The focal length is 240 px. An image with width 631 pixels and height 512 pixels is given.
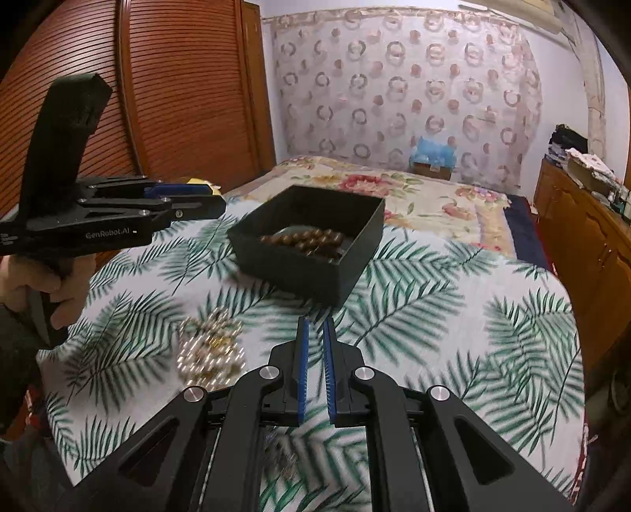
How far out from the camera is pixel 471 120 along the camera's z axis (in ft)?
4.400

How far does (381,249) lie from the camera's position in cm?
28.0

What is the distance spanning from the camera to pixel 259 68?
1.588m

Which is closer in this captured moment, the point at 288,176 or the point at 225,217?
the point at 225,217

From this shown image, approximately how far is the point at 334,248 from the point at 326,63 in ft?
6.941

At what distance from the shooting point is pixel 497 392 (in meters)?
0.131

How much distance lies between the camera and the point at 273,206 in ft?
0.944

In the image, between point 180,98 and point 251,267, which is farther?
point 180,98

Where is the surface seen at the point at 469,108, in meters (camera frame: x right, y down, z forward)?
(1.196, -1.216, 1.284)

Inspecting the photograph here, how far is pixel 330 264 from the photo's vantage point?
7.26 inches

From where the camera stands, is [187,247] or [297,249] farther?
[187,247]

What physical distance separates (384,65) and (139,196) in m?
2.067

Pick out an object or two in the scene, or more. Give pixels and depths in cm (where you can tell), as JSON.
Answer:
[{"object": "slatted wooden door", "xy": [185, 99], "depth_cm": 76.9}, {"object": "black open box", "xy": [355, 260], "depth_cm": 21.3}, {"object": "brown wooden bead bracelet", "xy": [312, 240]}]

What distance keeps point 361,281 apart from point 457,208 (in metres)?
0.951

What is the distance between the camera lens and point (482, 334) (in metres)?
0.174

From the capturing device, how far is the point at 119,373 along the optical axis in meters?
0.168

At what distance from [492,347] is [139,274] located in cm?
43.8

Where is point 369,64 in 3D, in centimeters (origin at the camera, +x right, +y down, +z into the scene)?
(44.1, -161.5, 140.4)
